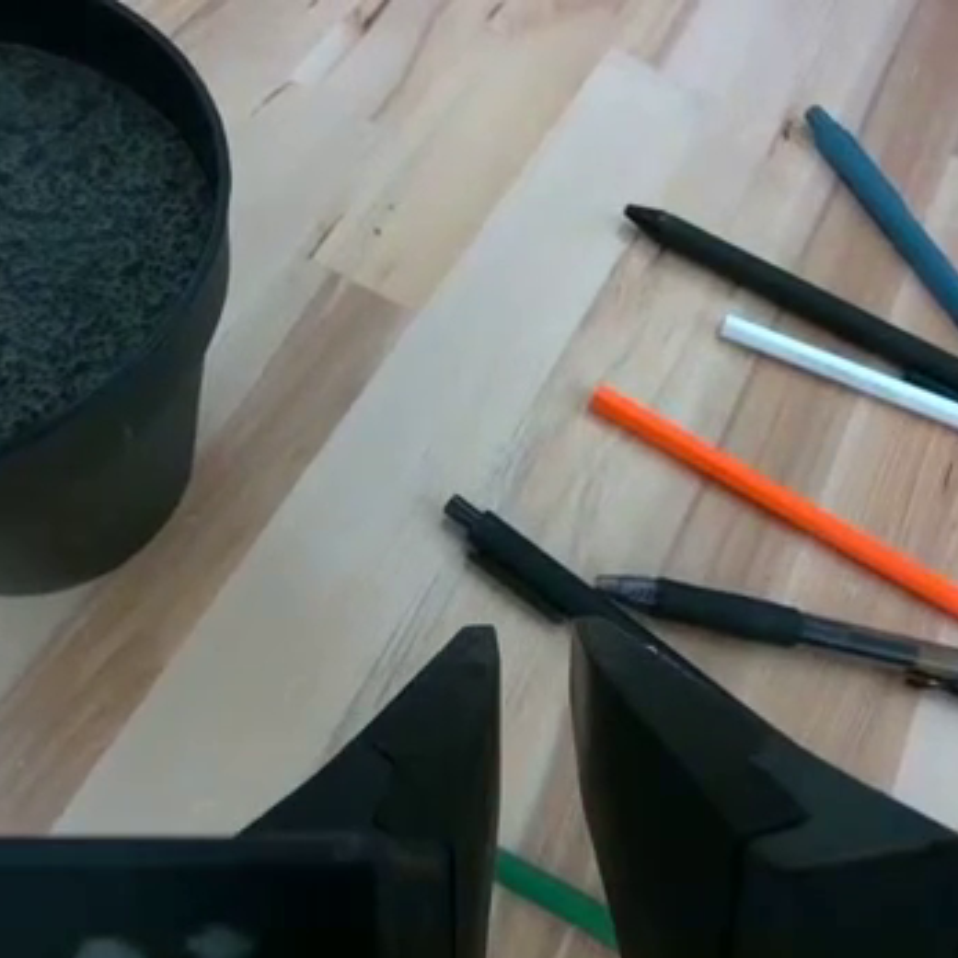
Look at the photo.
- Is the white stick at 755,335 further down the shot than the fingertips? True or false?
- False
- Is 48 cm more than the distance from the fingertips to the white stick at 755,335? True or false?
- True
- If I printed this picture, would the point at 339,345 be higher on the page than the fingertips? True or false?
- True
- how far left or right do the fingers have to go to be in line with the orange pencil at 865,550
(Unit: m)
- 0.108 m right
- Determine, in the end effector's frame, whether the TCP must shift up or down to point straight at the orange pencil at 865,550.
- Down
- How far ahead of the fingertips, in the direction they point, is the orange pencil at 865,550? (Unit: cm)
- 13.8 cm
